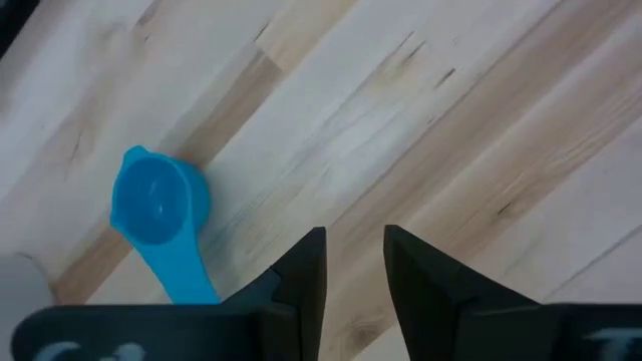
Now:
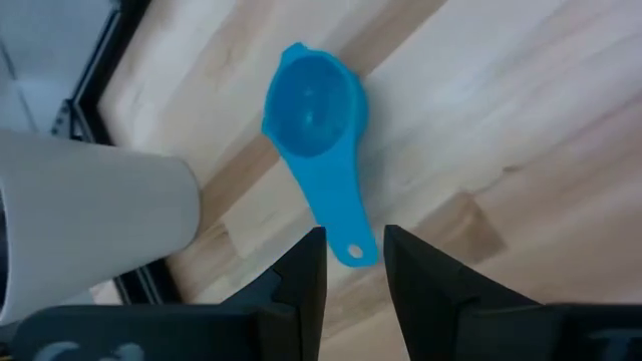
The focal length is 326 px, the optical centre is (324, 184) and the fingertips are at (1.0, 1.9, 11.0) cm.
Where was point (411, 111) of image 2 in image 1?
[247, 192]
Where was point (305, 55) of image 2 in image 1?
[145, 157]
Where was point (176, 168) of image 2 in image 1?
[19, 267]
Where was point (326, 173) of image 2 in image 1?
[172, 259]
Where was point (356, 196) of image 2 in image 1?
[203, 274]
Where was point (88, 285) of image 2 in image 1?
out of view
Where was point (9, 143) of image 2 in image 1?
out of view
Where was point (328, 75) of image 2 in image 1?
[167, 173]
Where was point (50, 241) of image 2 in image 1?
out of view
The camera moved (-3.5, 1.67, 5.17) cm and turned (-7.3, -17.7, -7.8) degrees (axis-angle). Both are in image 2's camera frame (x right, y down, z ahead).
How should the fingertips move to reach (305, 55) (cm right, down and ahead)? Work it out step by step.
In image 1: (145, 157)
Lens distortion: small
Without the rotation = (145, 157) rotated by (7.3, 17.7, 7.8) degrees = (265, 104)
Shift in y = 104 - 55 = 49 px
Pixels from centre = 104 - 184 = -80 px
Depth = (focal length · move down - pixels from centre · move ahead) / shift = (326 · 1.67 - (-80) · 5.17) / 49 = (544.42 - (-413.6)) / 49 = 958.02 / 49 = 19.6 cm
Right of the camera = (x - centre x) · depth / focal length = (305 - 324) · 19.6 / 326 = -1.1 cm
Down from the camera = (y - centre y) · depth / focal length = (55 - 184) · 19.6 / 326 = -7.8 cm
Offset = (right, down, depth) - fingertips = (-1.1, -7.8, 19.6) - (1.0, 1.9, 11.0) = (-2.1, -9.7, 8.6) cm
Would closing now pinch that exact spot? no
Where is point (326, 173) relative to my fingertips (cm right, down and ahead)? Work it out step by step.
In image 1: (172, 259)
Lens distortion: small
Without the rotation = (172, 259) rotated by (7.3, 17.7, 7.8) degrees = (279, 199)
Shift in x = 279 - 326 = -47 px
Pixels from centre = 279 - 324 = -45 px
Depth = (focal length · move right - pixels from centre · move ahead) / shift = (326 · (-3.5) - (-45) · 5.17) / (-47) = (-1141 - (-232.65)) / (-47) = -908.35 / (-47) = 19.3 cm
Right of the camera = (x - centre x) · depth / focal length = (326 - 324) · 19.3 / 326 = 0.1 cm
Down from the camera = (y - centre y) · depth / focal length = (173 - 184) · 19.3 / 326 = -0.7 cm
Offset = (right, down, depth) - fingertips = (0.1, -0.7, 19.3) - (1.0, 1.9, 11.0) = (-0.9, -2.6, 8.3) cm
Would closing now pinch that exact spot? no
